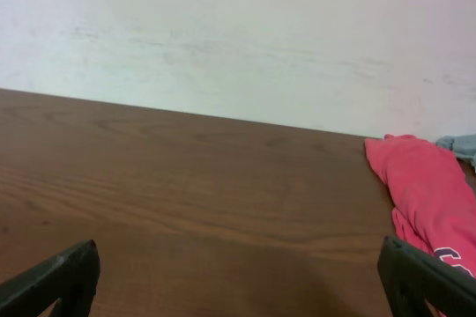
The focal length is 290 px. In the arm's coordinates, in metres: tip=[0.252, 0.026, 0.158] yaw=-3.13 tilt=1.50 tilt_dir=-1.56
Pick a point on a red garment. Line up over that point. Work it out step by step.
Red garment: at (443, 224)
Going straight down, the gripper lands: below the image
Error right in the image ≈ 0.246 m
Error up in the image ≈ 0.186 m
Image right, in the arm's axes = (cos(yaw), sin(yaw)) = (cos(-3.13), sin(-3.13)) = (-1.000, -0.012)
Image up, in the arm's axes = (-sin(yaw), cos(yaw)) = (0.012, -1.000)
Move = error right * image right + error up * image up = 0.246 * (-1.000, -0.012) + 0.186 * (0.012, -1.000) = (-0.244, -0.189) m
Target = tip + move = (0.252, 0.026) + (-0.244, -0.189) = (0.008, -0.163) m
Distance to move = sqrt((-0.244)^2 + (-0.189)^2) = 0.309 m
Lined up before moving (within 0.02 m)? 0.309 >= 0.02, so no
